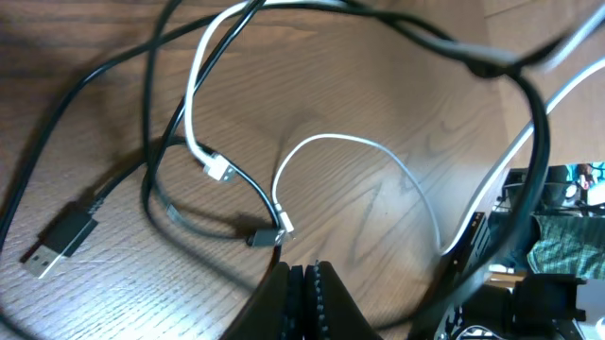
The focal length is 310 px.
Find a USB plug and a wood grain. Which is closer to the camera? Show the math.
USB plug: at (63, 237), depth ≈ 15.4 cm
Wood grain: at (318, 74), depth ≈ 30.2 cm
Compare the depths: 15.4 < 30.2
Closer to the camera: USB plug
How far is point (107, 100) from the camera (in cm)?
17.4
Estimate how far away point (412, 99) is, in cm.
44.3
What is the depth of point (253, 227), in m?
0.240
